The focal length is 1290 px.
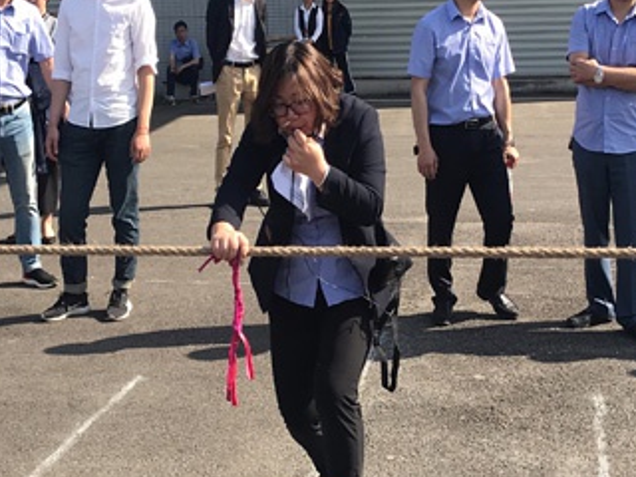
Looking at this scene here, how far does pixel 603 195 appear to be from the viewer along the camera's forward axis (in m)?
7.20

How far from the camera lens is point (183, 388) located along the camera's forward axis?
641cm

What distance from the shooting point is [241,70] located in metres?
11.0

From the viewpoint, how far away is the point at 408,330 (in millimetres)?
7319

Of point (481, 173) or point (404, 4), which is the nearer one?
point (481, 173)

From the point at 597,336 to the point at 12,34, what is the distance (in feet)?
13.2

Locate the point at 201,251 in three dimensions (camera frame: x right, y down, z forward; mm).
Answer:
(-403, 45, 4460)

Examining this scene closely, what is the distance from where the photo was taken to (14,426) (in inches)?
233

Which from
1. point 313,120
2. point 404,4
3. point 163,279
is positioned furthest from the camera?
point 404,4

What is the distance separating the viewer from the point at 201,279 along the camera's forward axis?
8.57 m

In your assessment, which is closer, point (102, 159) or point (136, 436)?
point (136, 436)

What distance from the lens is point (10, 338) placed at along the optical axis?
7.33 m

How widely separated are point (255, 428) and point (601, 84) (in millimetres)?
2698

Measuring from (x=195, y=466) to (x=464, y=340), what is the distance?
219 cm

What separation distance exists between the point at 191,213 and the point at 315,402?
6461 millimetres

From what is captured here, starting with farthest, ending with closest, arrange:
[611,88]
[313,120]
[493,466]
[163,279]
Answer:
[163,279] → [611,88] → [493,466] → [313,120]

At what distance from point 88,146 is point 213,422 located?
2.32 meters

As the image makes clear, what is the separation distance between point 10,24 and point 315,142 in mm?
4327

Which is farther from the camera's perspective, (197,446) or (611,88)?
(611,88)

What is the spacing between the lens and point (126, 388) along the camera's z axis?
6412mm

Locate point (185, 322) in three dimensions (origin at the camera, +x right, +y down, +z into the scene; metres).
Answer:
(-0.78, 0.50, 7.57)

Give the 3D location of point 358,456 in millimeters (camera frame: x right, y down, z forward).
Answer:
(142, 759, 4472)

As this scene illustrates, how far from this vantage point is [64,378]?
6596mm
